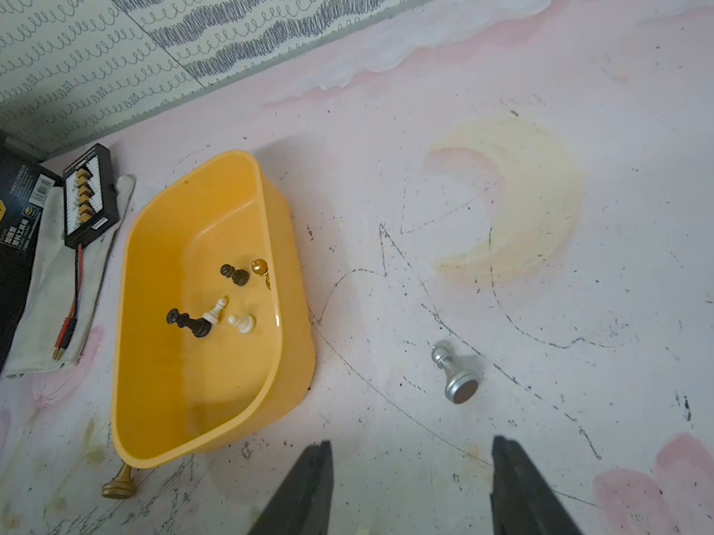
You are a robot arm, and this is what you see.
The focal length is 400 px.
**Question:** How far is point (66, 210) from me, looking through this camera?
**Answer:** It's roughly 590 mm from the lens.

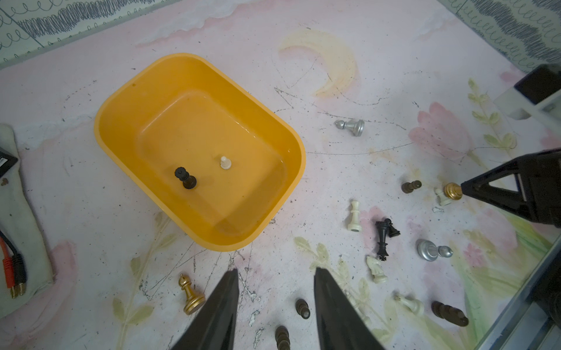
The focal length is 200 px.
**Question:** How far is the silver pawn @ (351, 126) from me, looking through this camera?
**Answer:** It's roughly 318 mm from the lens.

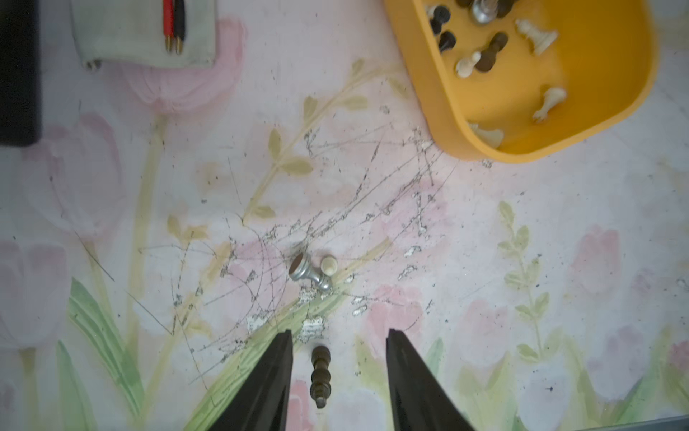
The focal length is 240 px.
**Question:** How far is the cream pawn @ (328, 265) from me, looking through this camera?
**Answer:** It's roughly 224 mm from the lens.

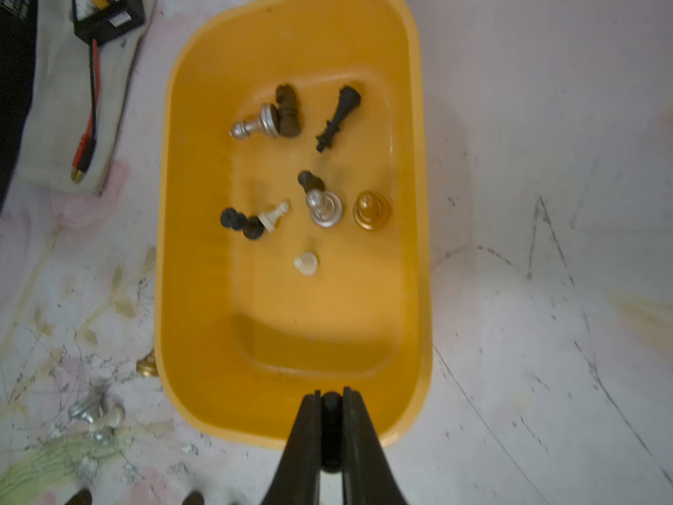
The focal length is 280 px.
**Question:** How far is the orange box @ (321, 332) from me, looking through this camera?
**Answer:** It's roughly 212 mm from the lens.

